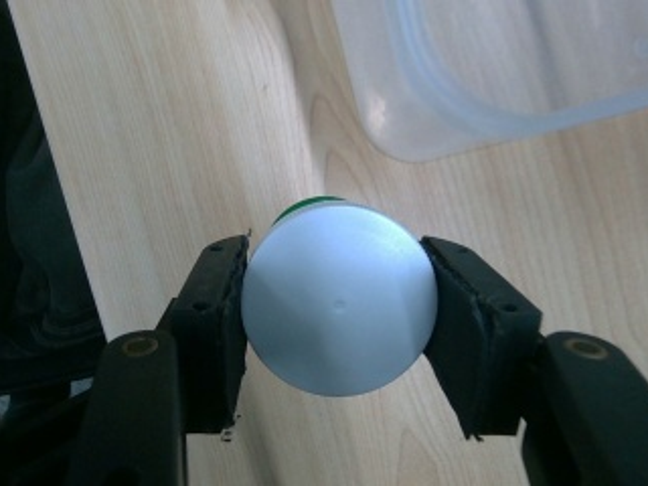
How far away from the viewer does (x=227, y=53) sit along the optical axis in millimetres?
213

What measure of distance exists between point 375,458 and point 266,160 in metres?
0.16

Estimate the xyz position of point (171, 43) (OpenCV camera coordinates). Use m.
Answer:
(-0.075, -0.098, 0.210)

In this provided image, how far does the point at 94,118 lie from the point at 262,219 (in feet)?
0.32

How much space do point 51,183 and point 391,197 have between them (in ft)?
0.70

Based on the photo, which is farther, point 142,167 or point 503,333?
point 142,167

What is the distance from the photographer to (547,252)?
0.23m

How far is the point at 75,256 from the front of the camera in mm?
288

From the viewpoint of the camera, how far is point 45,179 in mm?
270

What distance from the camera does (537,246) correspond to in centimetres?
23.2

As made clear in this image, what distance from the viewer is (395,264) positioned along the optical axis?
0.289ft

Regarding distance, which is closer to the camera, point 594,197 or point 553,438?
point 553,438

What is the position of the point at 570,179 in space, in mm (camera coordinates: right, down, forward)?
(125, -33, 232)

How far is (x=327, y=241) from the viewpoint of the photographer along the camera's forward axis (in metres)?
0.09

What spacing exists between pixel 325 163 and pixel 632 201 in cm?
16.0

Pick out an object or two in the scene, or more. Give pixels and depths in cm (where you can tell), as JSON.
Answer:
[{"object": "small white bottle", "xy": [337, 304], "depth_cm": 8.7}, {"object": "clear box", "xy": [517, 84]}]

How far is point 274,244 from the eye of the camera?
87 mm

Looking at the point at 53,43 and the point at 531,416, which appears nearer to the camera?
the point at 531,416
